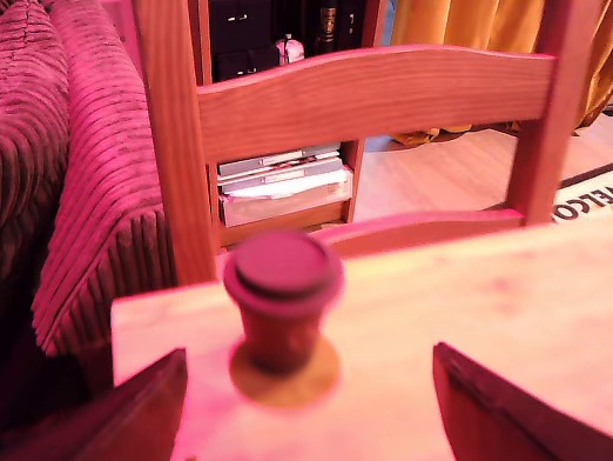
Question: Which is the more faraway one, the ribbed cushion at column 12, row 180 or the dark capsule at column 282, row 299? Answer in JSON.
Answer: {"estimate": "ribbed cushion"}

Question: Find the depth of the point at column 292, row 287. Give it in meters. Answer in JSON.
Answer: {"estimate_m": 0.149}

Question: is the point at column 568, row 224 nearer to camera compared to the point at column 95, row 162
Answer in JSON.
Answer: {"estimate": true}

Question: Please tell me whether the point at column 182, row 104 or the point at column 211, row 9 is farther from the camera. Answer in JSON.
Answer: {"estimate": "point at column 211, row 9"}

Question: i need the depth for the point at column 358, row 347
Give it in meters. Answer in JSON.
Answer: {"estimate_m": 0.190}

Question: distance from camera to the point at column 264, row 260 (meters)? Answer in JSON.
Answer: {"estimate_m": 0.156}

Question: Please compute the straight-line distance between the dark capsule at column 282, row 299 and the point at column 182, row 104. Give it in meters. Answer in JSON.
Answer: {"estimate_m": 0.221}

